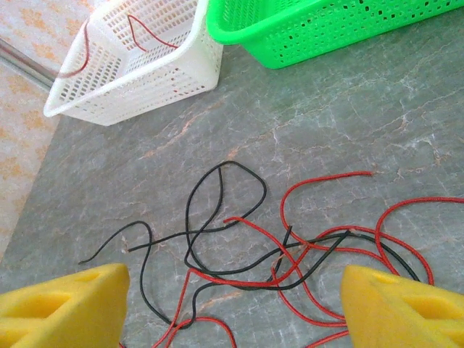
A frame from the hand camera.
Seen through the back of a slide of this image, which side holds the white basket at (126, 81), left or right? right
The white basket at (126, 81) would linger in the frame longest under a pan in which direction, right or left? left
